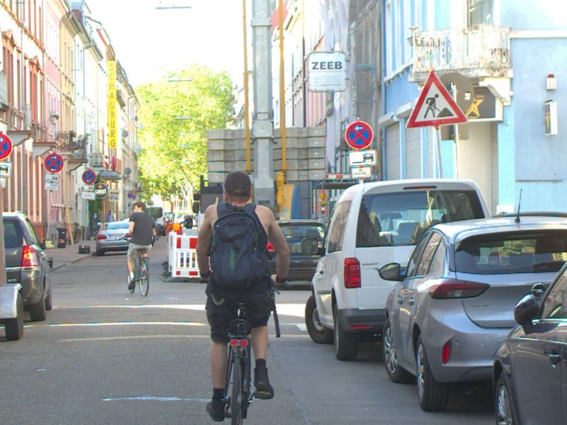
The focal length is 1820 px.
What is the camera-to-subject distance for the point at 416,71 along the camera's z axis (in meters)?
47.7

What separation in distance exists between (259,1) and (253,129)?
139 inches

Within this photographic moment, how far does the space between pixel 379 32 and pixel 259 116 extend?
35.2ft

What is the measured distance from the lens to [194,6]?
65.7m

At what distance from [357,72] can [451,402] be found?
3819cm

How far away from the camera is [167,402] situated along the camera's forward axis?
14767 millimetres

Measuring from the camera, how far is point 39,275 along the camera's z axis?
25772 mm

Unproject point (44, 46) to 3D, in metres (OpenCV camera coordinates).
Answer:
(-9.52, -6.60, 72.53)

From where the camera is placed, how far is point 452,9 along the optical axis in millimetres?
40949

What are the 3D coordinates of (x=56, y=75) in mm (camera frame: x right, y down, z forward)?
(-9686, -5821, 77657)

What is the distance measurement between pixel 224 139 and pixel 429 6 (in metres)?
7.42

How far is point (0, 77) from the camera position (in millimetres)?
52352

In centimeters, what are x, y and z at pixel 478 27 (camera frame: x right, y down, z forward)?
(423, -399, 3985)

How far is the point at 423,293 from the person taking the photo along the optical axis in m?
14.9

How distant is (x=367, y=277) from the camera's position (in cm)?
1842

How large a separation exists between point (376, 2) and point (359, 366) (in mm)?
35957

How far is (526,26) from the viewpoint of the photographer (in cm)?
3885
